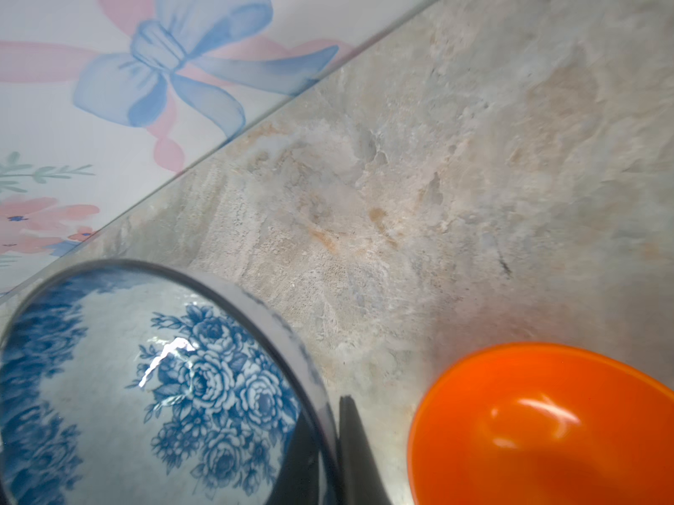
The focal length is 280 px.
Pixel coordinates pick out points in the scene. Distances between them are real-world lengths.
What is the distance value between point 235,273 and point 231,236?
0.03 metres

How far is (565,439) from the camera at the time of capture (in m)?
0.14

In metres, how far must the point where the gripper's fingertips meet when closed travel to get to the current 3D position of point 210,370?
0.05

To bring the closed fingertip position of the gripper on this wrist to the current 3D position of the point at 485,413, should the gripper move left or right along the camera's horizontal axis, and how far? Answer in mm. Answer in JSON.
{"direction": "right", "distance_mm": 79}

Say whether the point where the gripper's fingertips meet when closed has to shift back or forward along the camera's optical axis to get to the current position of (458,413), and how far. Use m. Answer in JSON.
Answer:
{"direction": "forward", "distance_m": 0.046}

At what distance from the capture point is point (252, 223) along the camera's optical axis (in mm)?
233

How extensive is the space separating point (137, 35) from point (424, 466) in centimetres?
26.2

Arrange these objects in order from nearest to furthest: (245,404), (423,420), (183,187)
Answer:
(245,404), (423,420), (183,187)

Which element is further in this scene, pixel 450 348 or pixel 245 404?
pixel 450 348

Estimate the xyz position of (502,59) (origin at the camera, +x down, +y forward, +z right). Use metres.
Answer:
(-0.106, 0.169, 0.096)

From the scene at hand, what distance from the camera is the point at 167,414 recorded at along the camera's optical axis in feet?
0.36

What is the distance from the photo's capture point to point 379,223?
0.643 ft

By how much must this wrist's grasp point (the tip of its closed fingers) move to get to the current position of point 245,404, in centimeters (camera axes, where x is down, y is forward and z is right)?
(0.4, 1.3, -3.1)

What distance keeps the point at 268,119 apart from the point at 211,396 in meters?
0.20

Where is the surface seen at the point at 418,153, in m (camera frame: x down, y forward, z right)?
(-0.060, 0.187, 0.052)

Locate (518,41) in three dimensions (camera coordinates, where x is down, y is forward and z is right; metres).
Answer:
(-0.114, 0.167, 0.104)

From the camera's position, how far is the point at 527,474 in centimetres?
14.7

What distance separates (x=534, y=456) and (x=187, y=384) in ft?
0.55

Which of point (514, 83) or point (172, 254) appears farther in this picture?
point (172, 254)

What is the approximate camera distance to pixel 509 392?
0.14 m

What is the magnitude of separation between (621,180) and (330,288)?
17.3 centimetres

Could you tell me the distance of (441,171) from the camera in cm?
18.2

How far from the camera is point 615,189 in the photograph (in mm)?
152

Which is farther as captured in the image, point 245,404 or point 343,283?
point 343,283

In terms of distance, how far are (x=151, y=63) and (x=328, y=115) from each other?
0.12m

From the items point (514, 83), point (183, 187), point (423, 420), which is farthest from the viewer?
point (183, 187)

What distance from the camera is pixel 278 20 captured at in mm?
175
